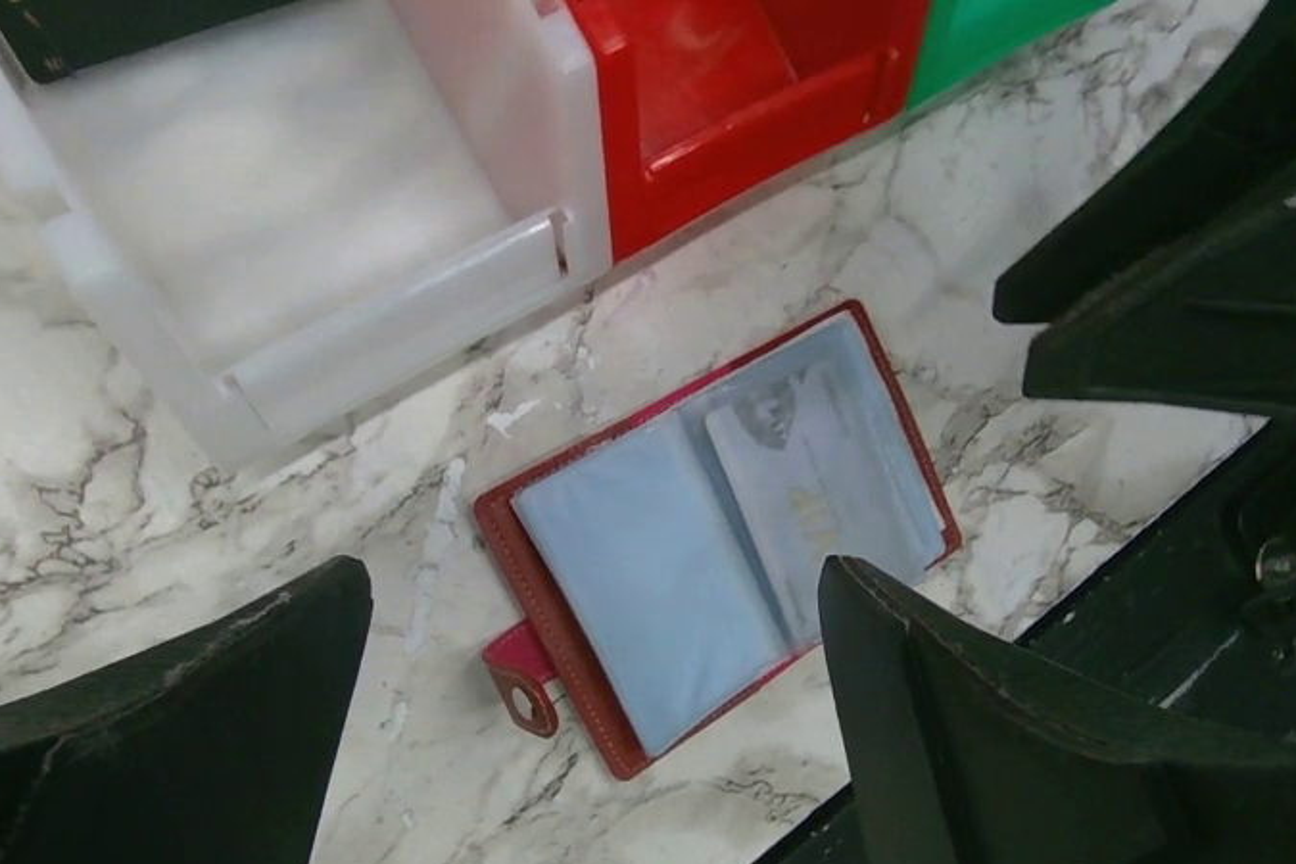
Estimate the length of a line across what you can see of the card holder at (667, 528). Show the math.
True span ≈ 10.0 cm
Edges: (634, 413), (772, 674)
Span in the image = sqrt((772 - 634)^2 + (674 - 413)^2) = 295 px
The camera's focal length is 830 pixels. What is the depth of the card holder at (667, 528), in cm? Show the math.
Distance = focal length * true span / span in the image = 830 * 10.0 / 295 = 28.1 cm
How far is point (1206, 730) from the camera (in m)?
0.073
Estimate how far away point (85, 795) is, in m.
0.071
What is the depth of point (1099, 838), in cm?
6.4
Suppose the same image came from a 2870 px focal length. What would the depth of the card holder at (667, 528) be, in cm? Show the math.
Distance = focal length * true span / span in the image = 2870 * 10.0 / 295 = 97.3 cm
